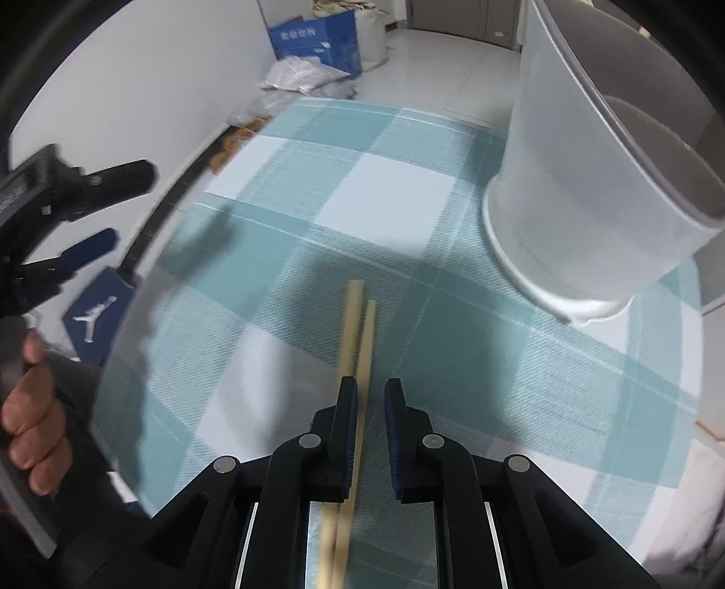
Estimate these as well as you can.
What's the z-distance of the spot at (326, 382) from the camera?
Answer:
Around 13.0 centimetres.
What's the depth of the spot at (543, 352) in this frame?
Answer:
Approximately 12.5 centimetres.
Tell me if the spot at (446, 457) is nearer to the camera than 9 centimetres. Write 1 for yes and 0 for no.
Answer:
1
